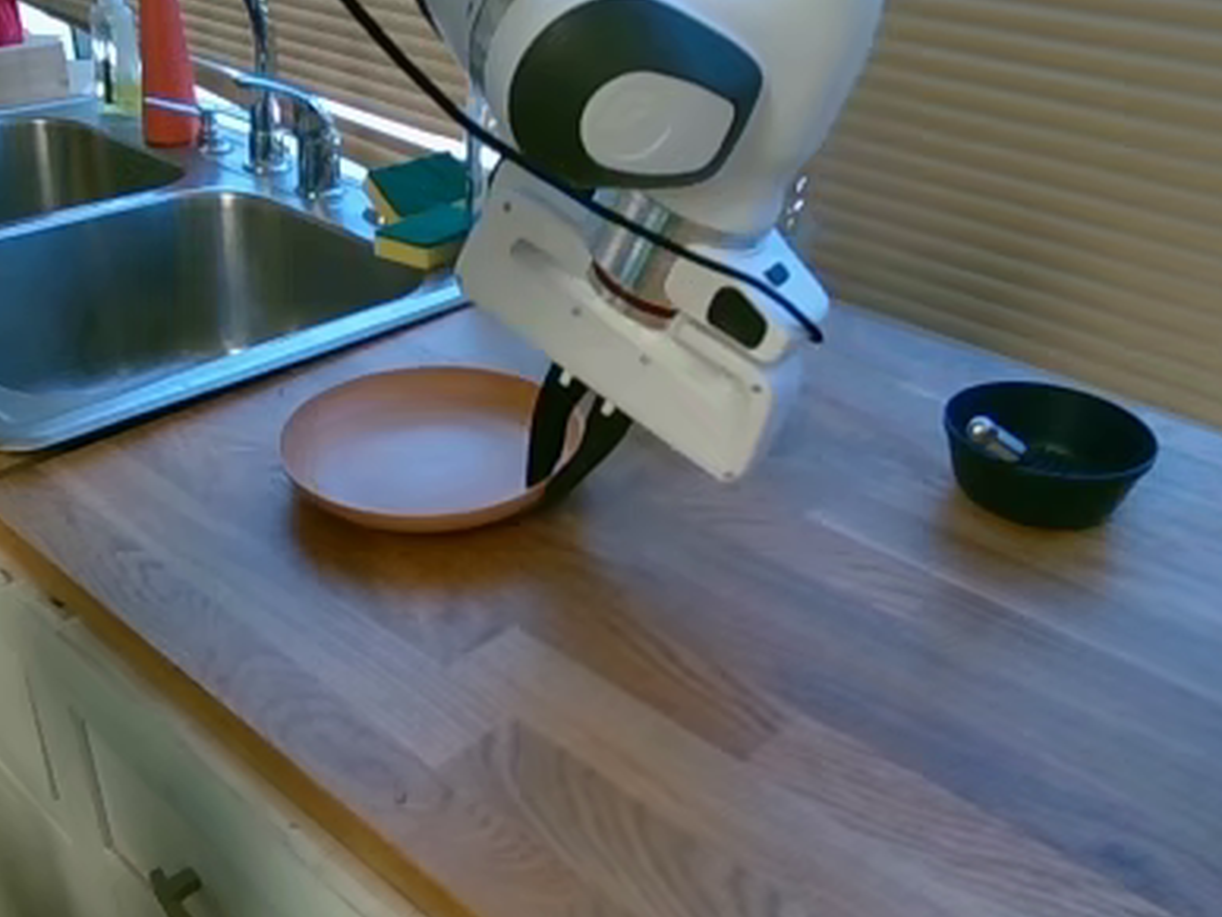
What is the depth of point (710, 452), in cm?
64.3
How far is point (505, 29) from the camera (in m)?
0.499
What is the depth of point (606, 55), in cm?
47.8
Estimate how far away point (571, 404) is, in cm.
68.9
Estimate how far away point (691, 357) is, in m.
0.630
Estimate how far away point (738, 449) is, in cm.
63.2
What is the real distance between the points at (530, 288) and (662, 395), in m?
0.093
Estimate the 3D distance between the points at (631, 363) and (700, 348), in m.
0.043
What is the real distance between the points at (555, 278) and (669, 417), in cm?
9.5
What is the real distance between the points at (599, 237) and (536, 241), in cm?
5.7
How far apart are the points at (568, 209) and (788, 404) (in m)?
0.152
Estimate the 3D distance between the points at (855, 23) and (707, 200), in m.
0.096
